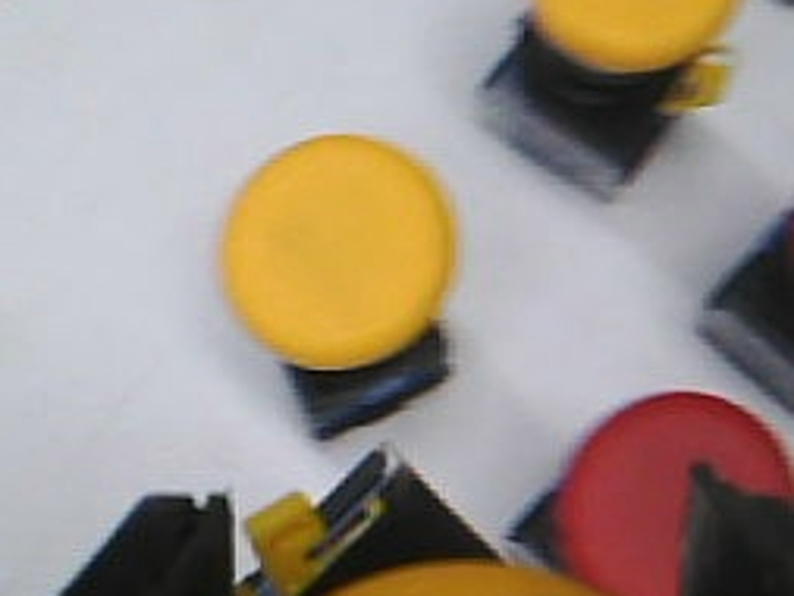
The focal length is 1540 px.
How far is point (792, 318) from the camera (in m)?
0.279
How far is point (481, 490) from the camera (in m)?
0.308
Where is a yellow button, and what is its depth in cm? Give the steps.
Position in the image: (340, 230)
Edges: (338, 136), (338, 368)
Apparent size = 368 - 136 = 232 px
Physical size ≈ 3.8 cm
Distance from the camera = focal length · physical size / apparent size = 1540 · 3.8 / 232 = 25.2 cm
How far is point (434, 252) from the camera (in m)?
0.243
